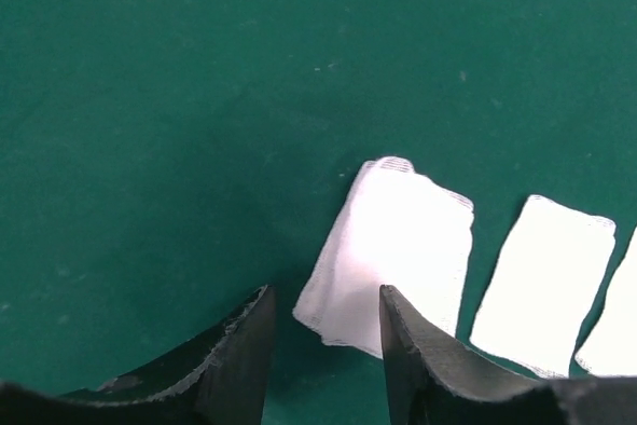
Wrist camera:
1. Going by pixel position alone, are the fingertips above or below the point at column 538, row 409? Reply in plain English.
The fingertips appear above the point at column 538, row 409 in the camera image.
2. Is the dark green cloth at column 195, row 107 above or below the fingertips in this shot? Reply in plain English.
In the shot, the dark green cloth at column 195, row 107 is above the fingertips.
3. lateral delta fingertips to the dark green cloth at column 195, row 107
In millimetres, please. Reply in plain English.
Compared with the fingertips, the dark green cloth sits off to the side by 43 mm left.
